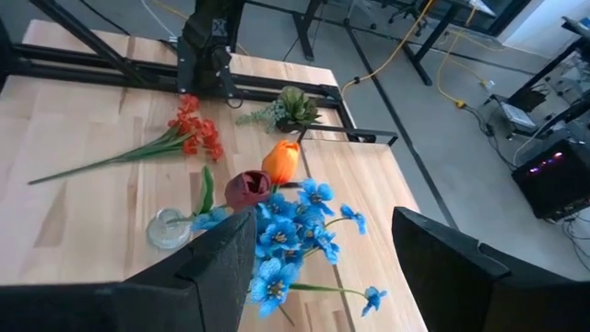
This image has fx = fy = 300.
Do I correct left or right to get aligned with the orange tulip?
A: left B: right
A
If the end effector travels 40 cm straight along where it's pointed, does it stop short of the orange tulip?
A: No B: Yes
A
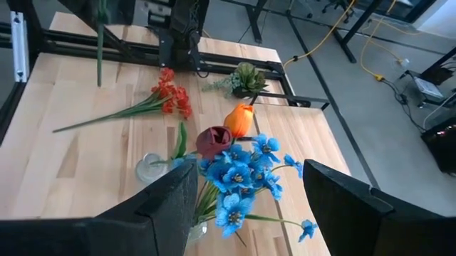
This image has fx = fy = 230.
If the end effector travels 20 cm straight along where it's pointed, does it stop short of the blue flowers?
A: Yes B: No
B
